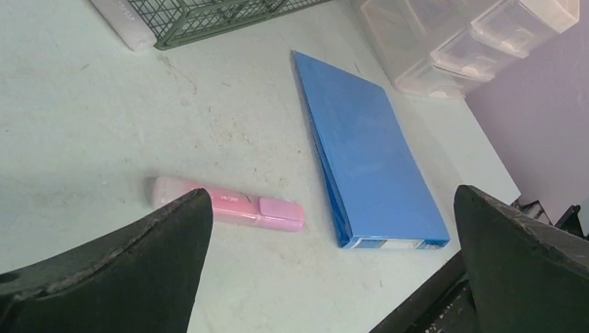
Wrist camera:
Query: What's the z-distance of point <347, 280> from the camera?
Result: 35.9 centimetres
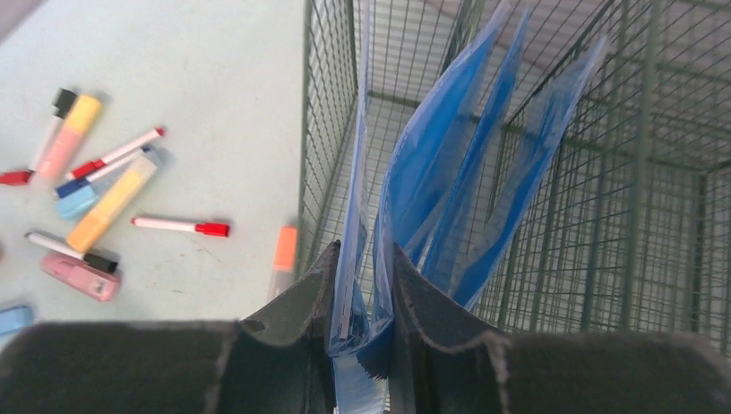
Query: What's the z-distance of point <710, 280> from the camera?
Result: 39.6 centimetres
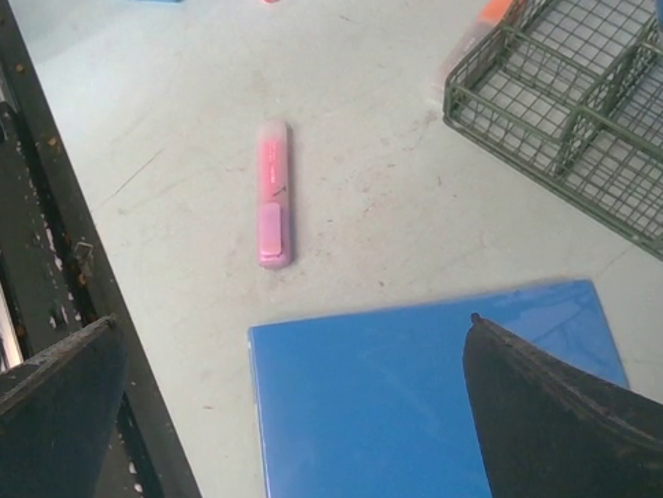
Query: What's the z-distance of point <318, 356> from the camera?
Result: 38.0 centimetres
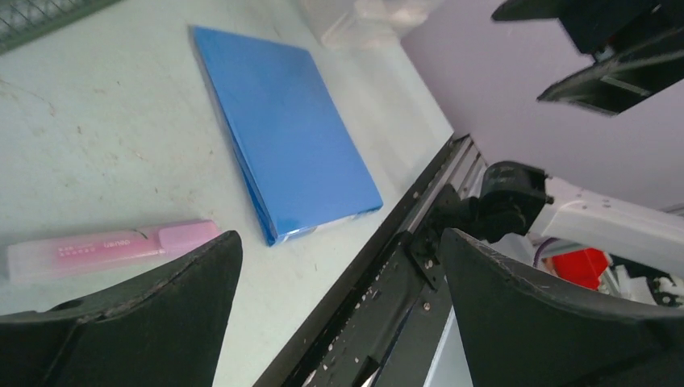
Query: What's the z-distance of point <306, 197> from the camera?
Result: 34.0 centimetres
